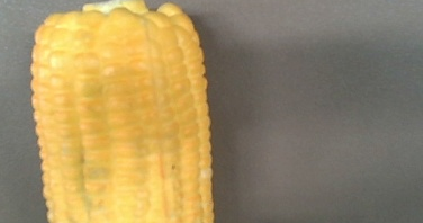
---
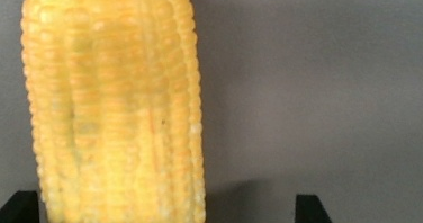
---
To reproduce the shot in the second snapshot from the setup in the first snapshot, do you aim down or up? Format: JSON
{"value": "down"}

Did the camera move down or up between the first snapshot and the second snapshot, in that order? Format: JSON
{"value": "down"}

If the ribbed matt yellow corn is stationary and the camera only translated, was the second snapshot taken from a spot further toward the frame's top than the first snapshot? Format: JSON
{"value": "no"}

